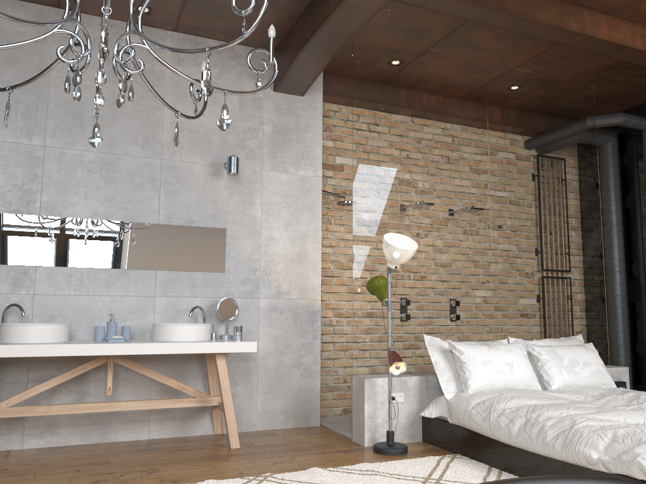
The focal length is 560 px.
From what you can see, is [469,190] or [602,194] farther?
[602,194]

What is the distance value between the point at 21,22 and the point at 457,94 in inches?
156

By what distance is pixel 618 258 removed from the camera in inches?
246

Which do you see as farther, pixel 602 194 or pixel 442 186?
pixel 602 194

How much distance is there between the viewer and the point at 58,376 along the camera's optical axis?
3.90m

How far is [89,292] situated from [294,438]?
1.95 m

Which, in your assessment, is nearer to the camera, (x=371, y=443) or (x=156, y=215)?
(x=371, y=443)

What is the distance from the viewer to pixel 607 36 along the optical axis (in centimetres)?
443

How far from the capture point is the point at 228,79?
493 centimetres

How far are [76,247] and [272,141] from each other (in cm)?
187

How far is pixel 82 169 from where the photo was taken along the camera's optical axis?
436 cm

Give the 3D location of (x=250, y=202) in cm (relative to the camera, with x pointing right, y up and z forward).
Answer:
(-63, 34, 488)

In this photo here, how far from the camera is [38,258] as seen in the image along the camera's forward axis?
4.17 meters

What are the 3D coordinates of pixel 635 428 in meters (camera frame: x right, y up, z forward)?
(1.60, -0.96, 2.87)

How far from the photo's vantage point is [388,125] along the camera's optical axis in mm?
4790

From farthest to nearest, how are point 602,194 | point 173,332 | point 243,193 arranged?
1. point 602,194
2. point 243,193
3. point 173,332

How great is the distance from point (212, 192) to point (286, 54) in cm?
134

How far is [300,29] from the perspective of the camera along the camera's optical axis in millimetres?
4507

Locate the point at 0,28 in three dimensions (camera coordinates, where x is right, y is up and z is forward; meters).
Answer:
(-2.45, 1.62, 4.25)

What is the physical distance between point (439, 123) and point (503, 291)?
163 cm

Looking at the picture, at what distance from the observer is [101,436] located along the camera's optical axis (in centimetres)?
421

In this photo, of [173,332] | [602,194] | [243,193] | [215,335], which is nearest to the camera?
[173,332]

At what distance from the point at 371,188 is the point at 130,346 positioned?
224 centimetres
